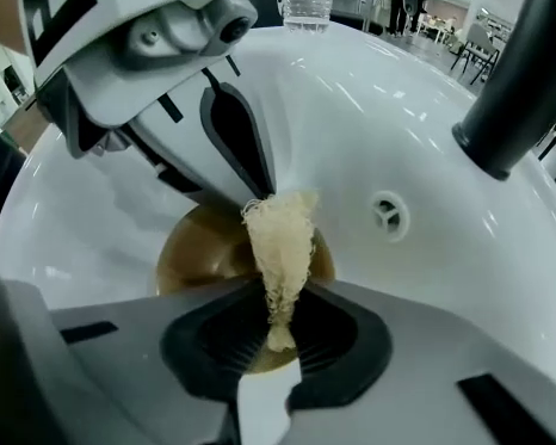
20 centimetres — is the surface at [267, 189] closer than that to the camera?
Yes.
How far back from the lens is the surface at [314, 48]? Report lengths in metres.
About 0.135 metres from the camera.
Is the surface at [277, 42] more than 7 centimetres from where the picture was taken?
Yes.
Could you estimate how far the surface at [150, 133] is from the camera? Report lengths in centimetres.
About 6.4 centimetres from the camera.
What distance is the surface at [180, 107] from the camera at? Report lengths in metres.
I'd say 0.068 metres.
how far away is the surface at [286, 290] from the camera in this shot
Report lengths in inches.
About 3.7 inches from the camera.
